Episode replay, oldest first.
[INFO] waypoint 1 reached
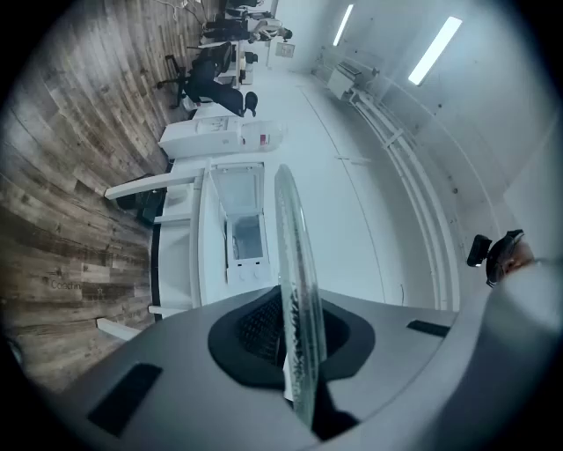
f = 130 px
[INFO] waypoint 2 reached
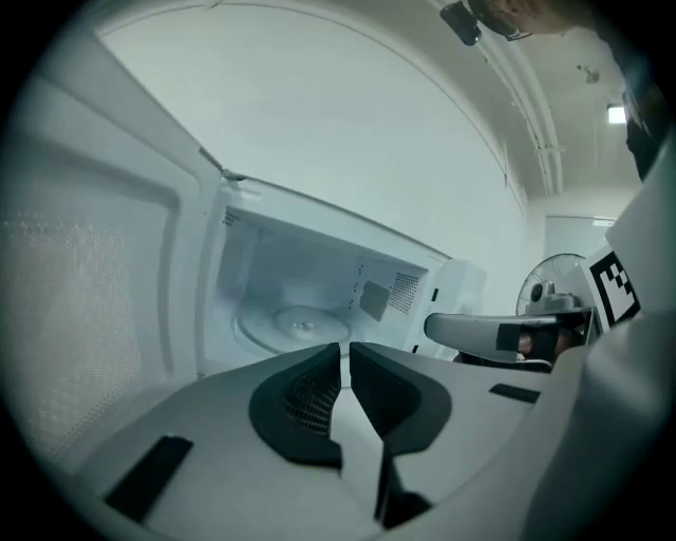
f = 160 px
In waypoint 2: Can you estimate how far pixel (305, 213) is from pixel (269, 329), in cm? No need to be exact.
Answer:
22
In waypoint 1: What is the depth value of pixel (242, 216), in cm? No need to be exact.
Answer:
86
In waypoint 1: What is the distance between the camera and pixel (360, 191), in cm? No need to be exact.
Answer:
150
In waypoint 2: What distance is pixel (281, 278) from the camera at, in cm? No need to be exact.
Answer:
39
